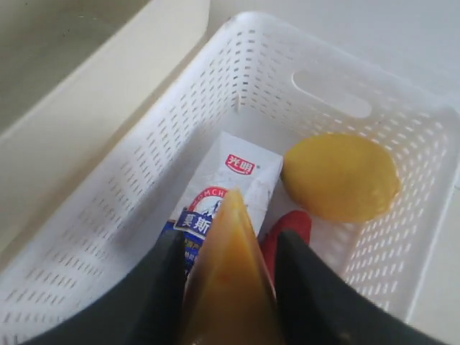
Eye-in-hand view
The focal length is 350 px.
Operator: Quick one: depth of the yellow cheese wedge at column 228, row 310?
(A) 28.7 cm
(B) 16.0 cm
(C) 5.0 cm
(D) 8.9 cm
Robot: D
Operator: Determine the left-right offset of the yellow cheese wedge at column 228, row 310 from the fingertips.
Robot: left 0.2 cm
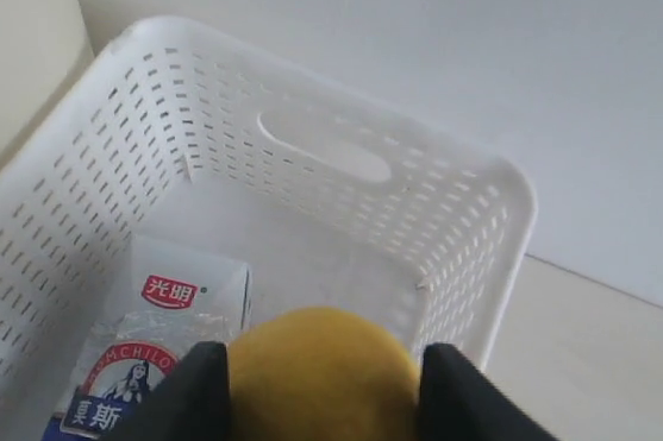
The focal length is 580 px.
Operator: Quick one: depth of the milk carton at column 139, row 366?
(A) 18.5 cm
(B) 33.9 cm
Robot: A
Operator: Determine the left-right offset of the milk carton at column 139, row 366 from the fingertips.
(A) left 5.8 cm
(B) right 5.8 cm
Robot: A
